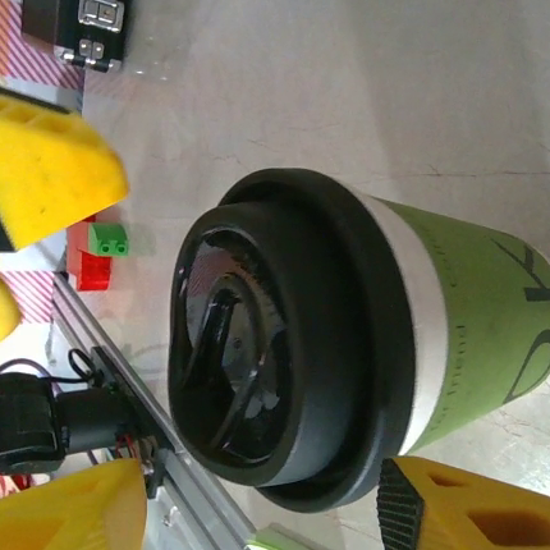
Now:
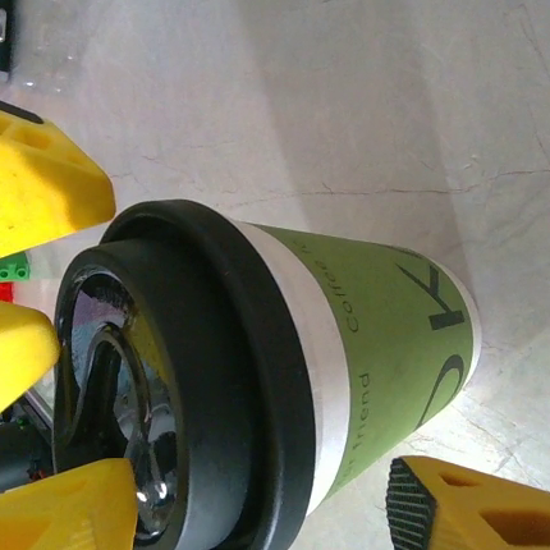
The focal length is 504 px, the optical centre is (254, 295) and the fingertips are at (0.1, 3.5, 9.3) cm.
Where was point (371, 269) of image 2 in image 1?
[469, 239]
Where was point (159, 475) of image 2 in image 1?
[274, 402]
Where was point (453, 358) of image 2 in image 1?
[546, 333]
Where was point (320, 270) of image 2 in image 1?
[424, 232]
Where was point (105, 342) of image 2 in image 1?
[225, 290]
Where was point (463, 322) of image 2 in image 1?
out of view
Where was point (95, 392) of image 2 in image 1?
[209, 338]
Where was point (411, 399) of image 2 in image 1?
[503, 362]
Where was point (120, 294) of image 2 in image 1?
[243, 247]
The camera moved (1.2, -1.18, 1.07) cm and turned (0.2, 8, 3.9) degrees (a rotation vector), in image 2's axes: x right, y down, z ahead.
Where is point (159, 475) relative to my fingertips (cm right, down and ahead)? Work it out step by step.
In image 1: (274, 402)
Lens distortion: small
With the camera's turn undone = (274, 402) rotated by (-0.2, -8, -3.9) degrees = (211, 405)
Shift in y = 405 - 475 = -70 px
Pixels from centre = 405 - 295 = 110 px
Depth = (focal length * move down - pixels from centre * move ahead) / shift = (504 * (-1.18) - 110 * 1.07) / (-70) = (-594.72 - 117.7) / (-70) = -712.42 / (-70) = 10.2 cm
Right of the camera = (x - centre x) * depth / focal length = (159 - 254) * 10.2 / 504 = -1.9 cm
Down from the camera = (y - centre y) * depth / focal length = (475 - 295) * 10.2 / 504 = 3.6 cm
From the fingertips = (right, down, depth) - fingertips = (-1.9, 3.6, 10.2) - (0.1, 3.5, 9.3) = (-2.0, 0.1, 0.9) cm
Is that point where the fingertips would close? maybe
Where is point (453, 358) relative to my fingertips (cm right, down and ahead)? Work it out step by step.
In image 1: (546, 333)
Lens distortion: small
With the camera's turn undone = (546, 333) rotated by (-0.2, -8, -3.9) degrees = (460, 316)
Shift in y = 316 - 358 = -42 px
Pixels from centre = 316 - 295 = 21 px
Depth = (focal length * move down - pixels from centre * move ahead) / shift = (504 * (-1.18) - 21 * 1.07) / (-42) = (-594.72 - 22.47) / (-42) = -617.19 / (-42) = 14.7 cm
Right of the camera = (x - centre x) * depth / focal length = (453 - 254) * 14.7 / 504 = 5.8 cm
Down from the camera = (y - centre y) * depth / focal length = (358 - 295) * 14.7 / 504 = 1.8 cm
From the fingertips = (right, down, depth) - fingertips = (5.8, 1.8, 14.7) - (0.1, 3.5, 9.3) = (5.7, -1.7, 5.4) cm
Is that point where the fingertips would close? no
